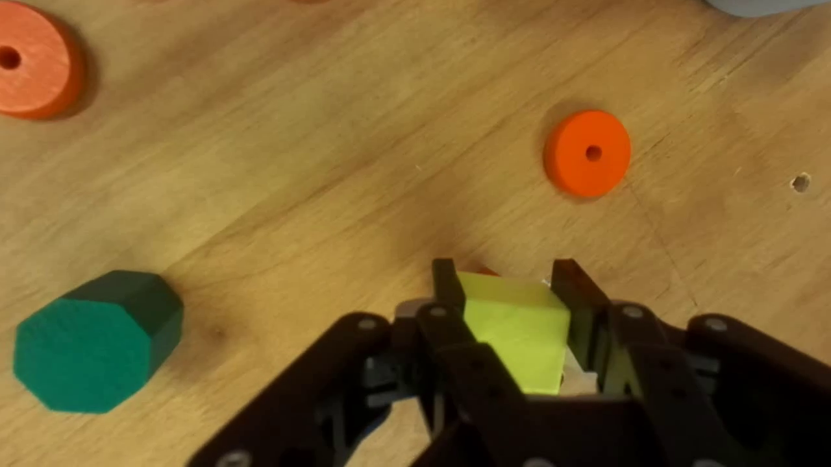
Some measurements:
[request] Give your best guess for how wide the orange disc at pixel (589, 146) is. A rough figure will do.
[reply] The orange disc at pixel (589, 146) is approximately 4 centimetres in width.
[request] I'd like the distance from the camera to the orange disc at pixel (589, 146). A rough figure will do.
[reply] The estimated depth of the orange disc at pixel (589, 146) from the camera is 21 centimetres.
